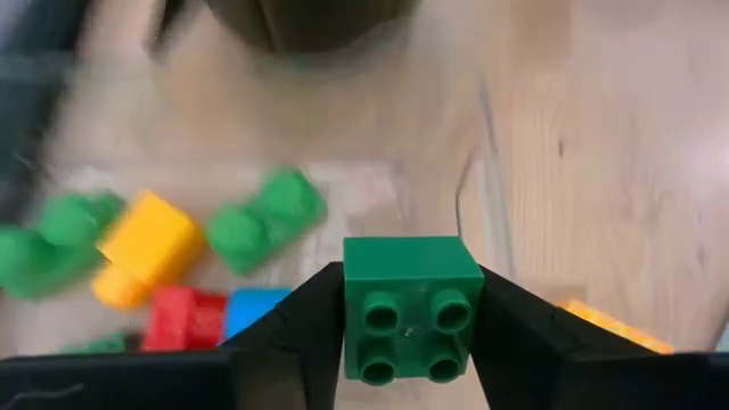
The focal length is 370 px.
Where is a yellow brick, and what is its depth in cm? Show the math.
Pixel: (153, 245)
Endpoints: (121, 219), (186, 269)
Size in pixels = √((186 − 121)² + (269 − 219)²) = 82 px
Physical size ≈ 4.1 cm
Distance from the camera = focal length × physical size ÷ size in pixels = 370 × 4.1 ÷ 82 = 18.5 cm
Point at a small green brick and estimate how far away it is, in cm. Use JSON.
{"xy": [414, 277], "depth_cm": 8.5}
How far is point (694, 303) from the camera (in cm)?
23.0
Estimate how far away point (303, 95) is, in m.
0.25
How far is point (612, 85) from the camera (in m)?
0.27
